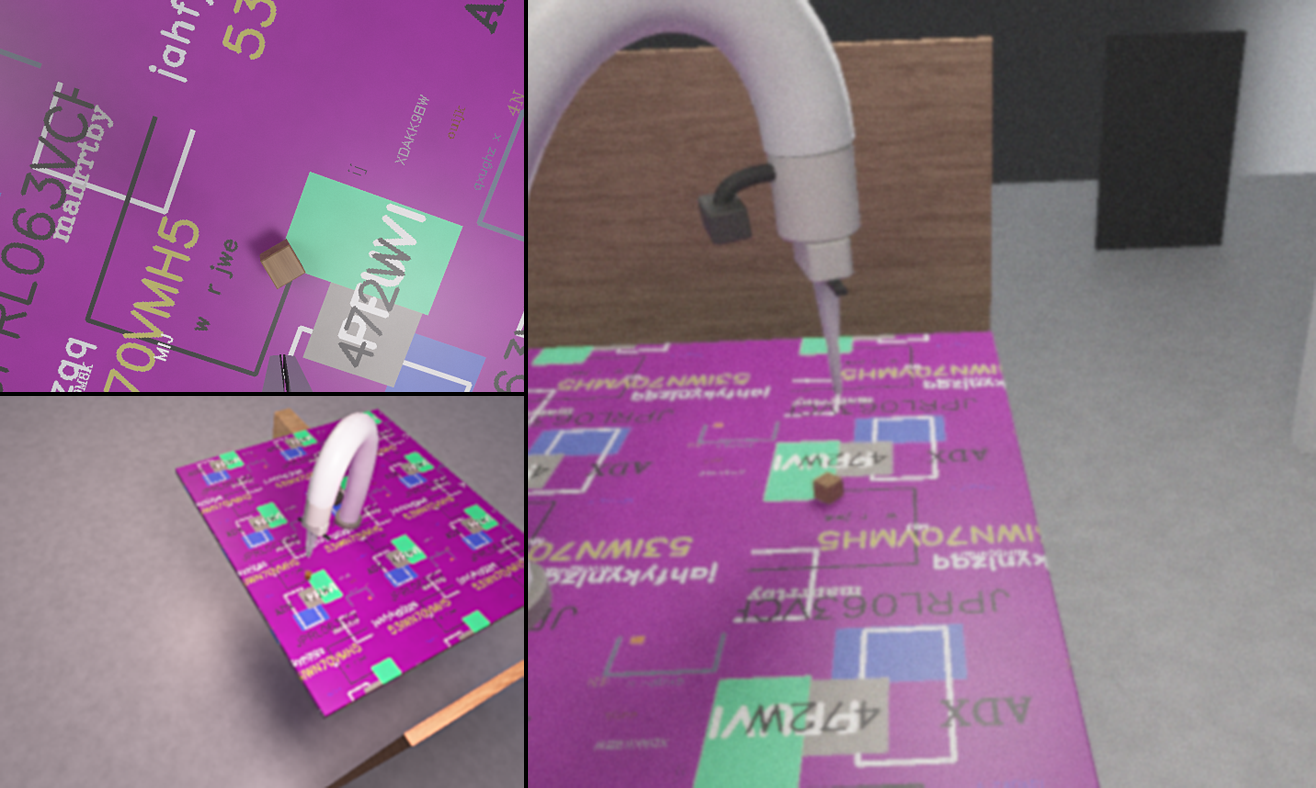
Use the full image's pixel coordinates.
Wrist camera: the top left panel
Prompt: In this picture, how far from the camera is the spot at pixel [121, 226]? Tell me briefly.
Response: Maybe 0.259 m.

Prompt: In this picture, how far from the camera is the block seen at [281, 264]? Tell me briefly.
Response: Maybe 0.244 m.

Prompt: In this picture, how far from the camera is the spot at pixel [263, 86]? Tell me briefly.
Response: Maybe 0.255 m.

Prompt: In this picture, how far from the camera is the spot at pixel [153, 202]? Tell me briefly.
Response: Maybe 0.259 m.

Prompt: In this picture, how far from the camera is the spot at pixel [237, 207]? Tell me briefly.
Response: Maybe 0.260 m.

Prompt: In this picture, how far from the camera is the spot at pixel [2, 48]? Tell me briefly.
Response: Maybe 0.248 m.

